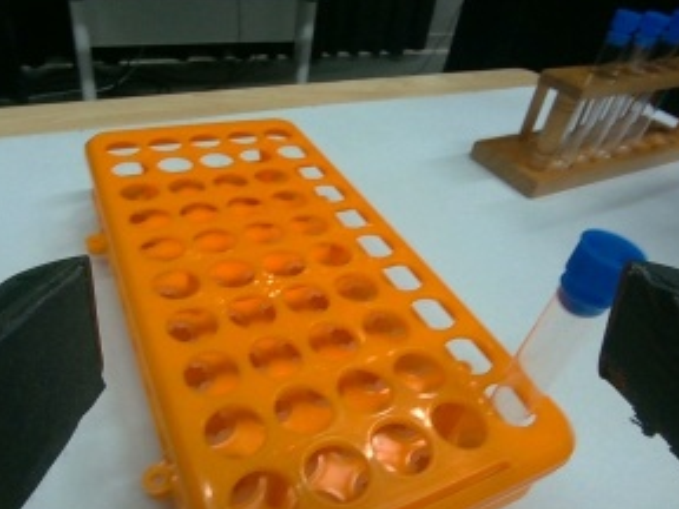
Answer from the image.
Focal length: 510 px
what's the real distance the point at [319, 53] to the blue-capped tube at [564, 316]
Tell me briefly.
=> 252.9 cm
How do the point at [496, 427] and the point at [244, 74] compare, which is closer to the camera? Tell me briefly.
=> Looks like the point at [496, 427].
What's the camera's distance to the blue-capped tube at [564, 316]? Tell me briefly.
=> The blue-capped tube at [564, 316] sits about 14.7 cm away.
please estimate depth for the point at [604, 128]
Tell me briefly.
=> The camera is 41.5 cm from the point at [604, 128].
